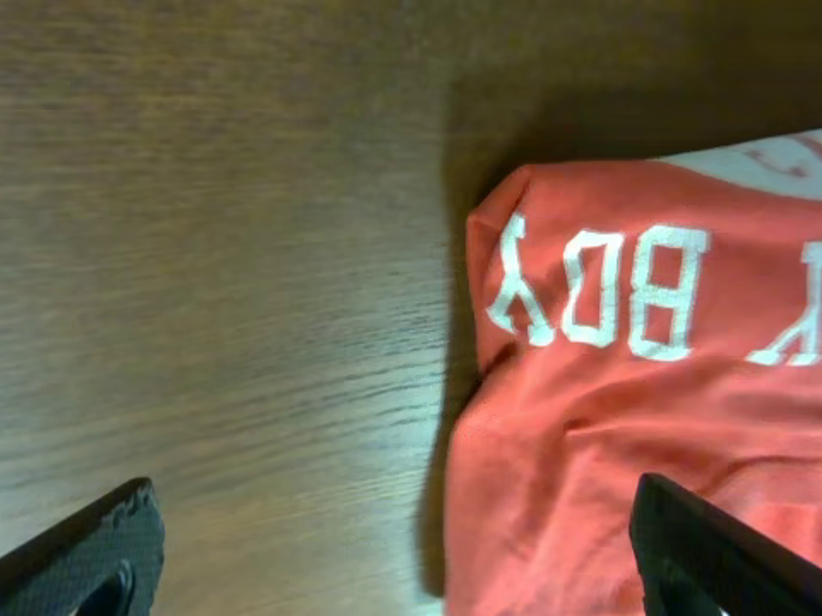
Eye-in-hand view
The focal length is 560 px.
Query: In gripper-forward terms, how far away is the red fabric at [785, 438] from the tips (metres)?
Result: 0.091 m
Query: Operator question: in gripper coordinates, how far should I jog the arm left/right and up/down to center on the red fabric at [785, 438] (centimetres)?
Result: 14.3 cm right, then 6.1 cm down
